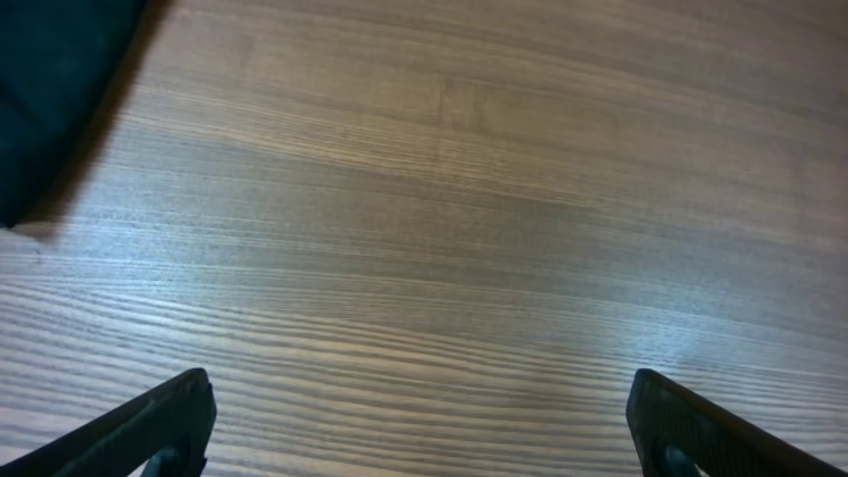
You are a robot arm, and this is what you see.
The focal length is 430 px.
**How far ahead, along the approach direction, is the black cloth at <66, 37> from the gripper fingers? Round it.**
Around 25 cm to go.

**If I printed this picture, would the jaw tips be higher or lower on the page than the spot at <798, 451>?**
In the picture, the jaw tips appear higher than the spot at <798, 451>.

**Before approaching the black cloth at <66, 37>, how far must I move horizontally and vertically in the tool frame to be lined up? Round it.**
It's 24 cm to the left and 7 cm up.

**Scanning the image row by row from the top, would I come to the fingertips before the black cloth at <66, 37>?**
No.

